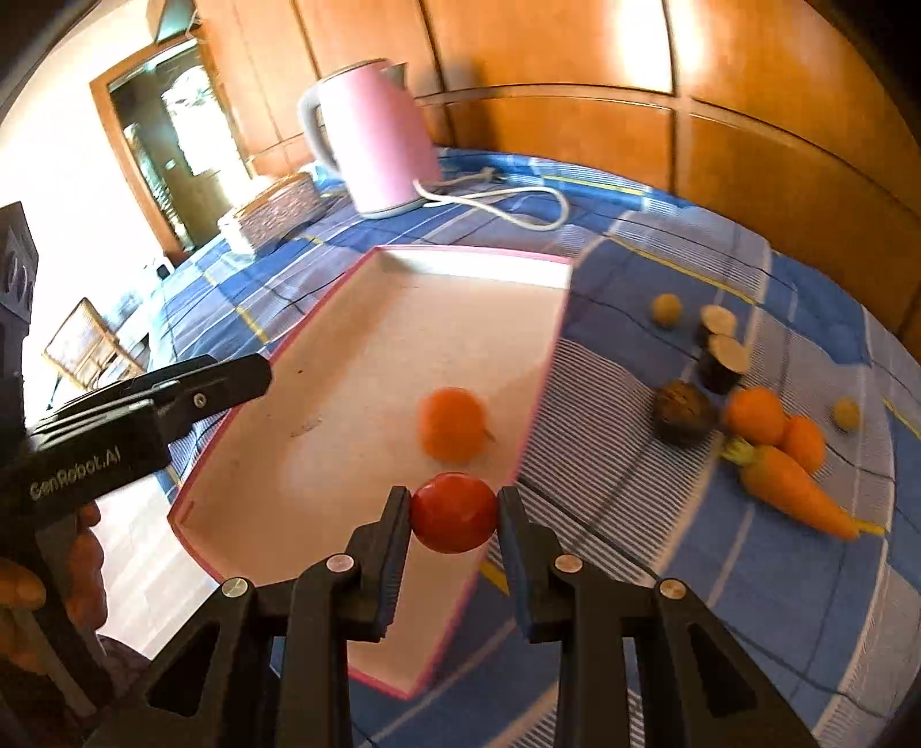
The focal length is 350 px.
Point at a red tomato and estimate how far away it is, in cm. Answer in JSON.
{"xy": [455, 510], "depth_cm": 11.1}
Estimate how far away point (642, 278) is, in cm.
27.0
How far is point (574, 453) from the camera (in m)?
0.19
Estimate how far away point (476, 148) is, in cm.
48.8
